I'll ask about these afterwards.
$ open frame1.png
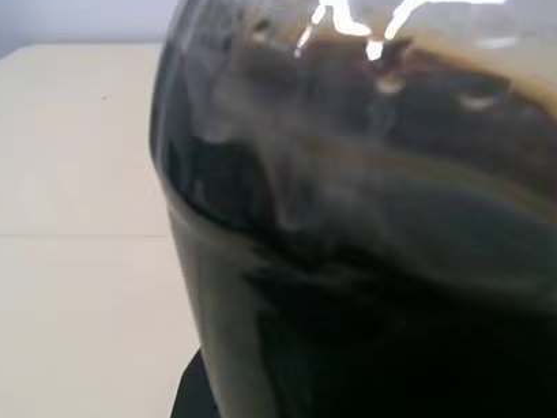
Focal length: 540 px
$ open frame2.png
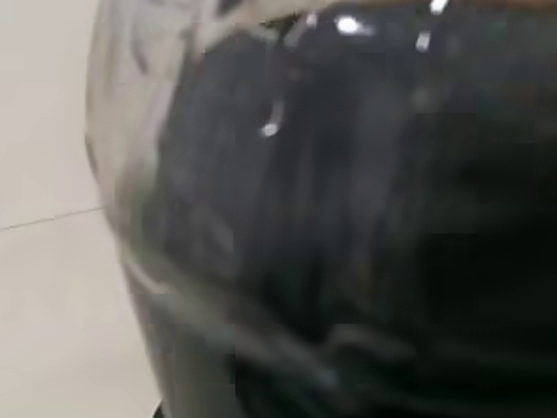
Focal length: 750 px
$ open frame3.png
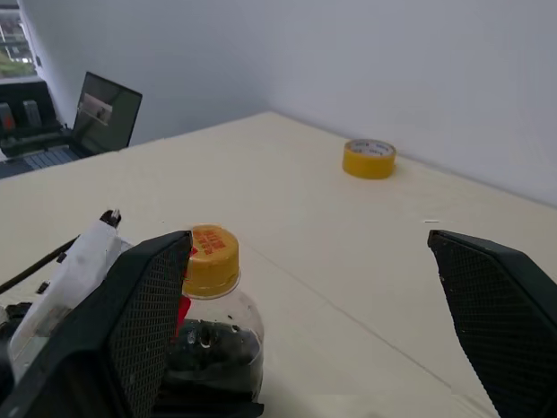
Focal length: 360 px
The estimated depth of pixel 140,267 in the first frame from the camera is 23.5 cm.
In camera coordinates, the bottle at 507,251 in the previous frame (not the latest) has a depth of 14.0 cm.
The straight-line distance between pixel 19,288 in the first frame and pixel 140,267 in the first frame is 5.0 cm.
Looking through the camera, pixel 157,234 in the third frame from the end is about 25.6 cm away.
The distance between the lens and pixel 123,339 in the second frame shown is 19.3 cm.
